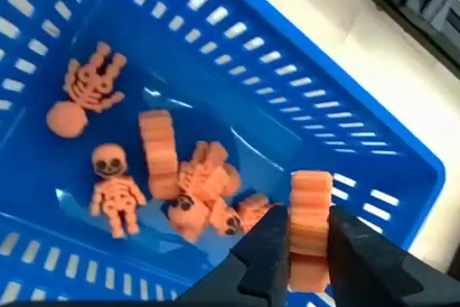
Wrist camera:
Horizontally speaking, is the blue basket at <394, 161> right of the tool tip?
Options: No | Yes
Yes
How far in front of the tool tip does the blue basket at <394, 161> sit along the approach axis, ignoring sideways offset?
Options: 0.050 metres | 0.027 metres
0.050 metres
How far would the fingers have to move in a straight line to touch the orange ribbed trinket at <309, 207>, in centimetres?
1.2 centimetres.
